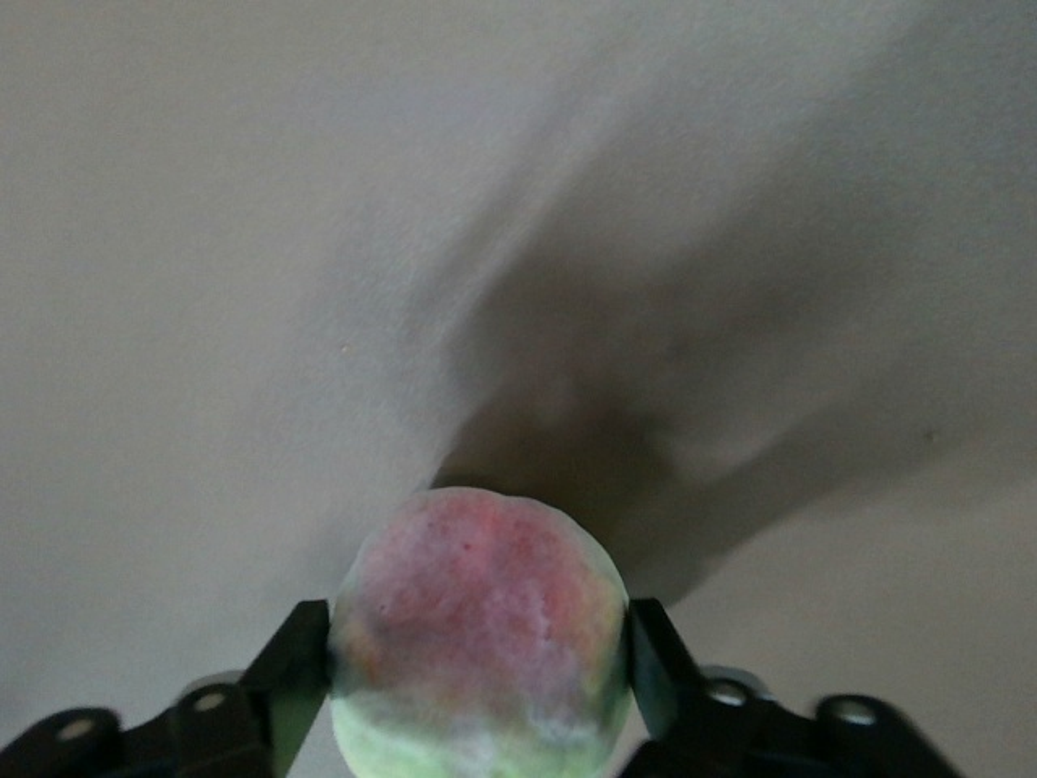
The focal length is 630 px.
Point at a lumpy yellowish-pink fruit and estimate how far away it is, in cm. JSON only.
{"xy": [480, 649], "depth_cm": 12.7}
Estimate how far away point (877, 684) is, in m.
0.174
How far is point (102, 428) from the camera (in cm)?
19.7
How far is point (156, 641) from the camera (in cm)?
23.3
